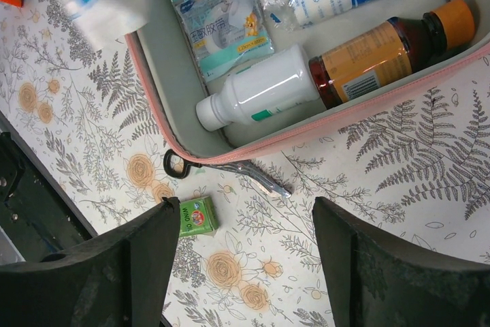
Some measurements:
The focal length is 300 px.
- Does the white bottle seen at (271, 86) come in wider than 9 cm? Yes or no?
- No
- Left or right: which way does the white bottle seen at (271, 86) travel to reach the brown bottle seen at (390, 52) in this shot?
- Right
